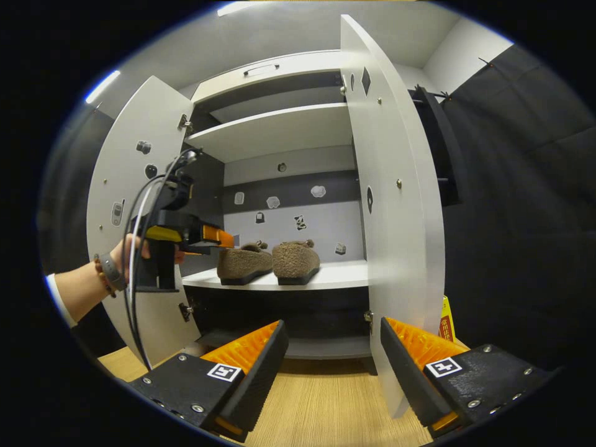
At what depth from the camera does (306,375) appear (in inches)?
14.40

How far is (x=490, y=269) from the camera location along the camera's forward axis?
0.471 metres

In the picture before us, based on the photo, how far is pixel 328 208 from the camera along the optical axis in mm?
664

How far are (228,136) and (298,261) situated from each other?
16.44 inches

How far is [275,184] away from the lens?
0.690 meters

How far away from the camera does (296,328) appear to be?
477mm

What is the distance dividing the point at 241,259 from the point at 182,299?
0.226 metres

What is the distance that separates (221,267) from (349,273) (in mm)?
269

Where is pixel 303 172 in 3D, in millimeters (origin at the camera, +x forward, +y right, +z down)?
(671, 17, -203)

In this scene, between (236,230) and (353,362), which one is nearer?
(353,362)

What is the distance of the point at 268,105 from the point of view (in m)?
0.532

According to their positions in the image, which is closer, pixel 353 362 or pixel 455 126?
pixel 353 362

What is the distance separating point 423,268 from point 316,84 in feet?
1.914

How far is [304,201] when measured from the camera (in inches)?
26.64

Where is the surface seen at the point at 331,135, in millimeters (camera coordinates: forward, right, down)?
(547, 92, -308)

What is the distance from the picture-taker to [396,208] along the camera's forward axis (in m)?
0.146

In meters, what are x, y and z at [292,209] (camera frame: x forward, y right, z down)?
(0.686, -0.019, -0.055)

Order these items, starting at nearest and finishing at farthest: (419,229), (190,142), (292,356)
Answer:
(419,229), (292,356), (190,142)

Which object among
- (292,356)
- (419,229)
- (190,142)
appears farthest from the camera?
(190,142)

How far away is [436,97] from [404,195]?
42.81 inches

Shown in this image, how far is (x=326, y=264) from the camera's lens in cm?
58.7

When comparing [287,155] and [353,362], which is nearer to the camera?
[353,362]

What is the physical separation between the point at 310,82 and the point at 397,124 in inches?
19.06
